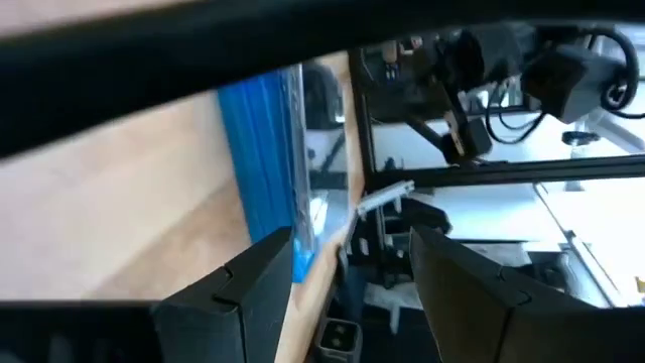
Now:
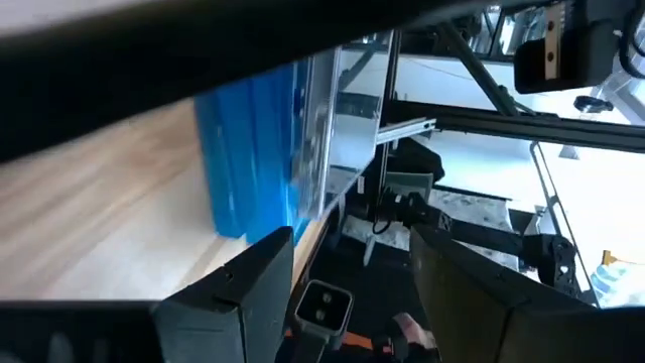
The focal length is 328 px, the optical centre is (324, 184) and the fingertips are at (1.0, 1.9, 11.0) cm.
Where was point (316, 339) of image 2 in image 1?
[337, 360]
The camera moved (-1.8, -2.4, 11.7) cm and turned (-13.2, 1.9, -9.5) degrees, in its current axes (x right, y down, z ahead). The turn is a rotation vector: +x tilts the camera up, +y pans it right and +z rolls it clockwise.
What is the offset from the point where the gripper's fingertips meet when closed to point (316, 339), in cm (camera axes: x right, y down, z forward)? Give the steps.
In image 1: (337, 360)
Lens distortion: small
Corrected for the turn = (337, 360) rotated by (13.2, -1.9, 9.5) degrees = (305, 271)
Parallax in y = 271 - 339 = -68 px
Pixels from centre = 271 - 184 = 87 px
Depth = (focal length * move down - pixels from centre * move ahead) / parallax = (328 * (-2.4) - 87 * 11.7) / (-68) = (-787.2 - 1017.9) / (-68) = -1805.1 / (-68) = 26.5 cm
Right of the camera = (x - centre x) * depth / focal length = (316 - 324) * 26.5 / 328 = -0.6 cm
Down from the camera = (y - centre y) * depth / focal length = (339 - 184) * 26.5 / 328 = 12.5 cm
From the fingertips = (right, down, depth) - fingertips = (-0.6, 12.5, 26.5) - (1.0, 1.9, 11.0) = (-1.6, 10.6, 15.5) cm
Is that point where the fingertips would close? no
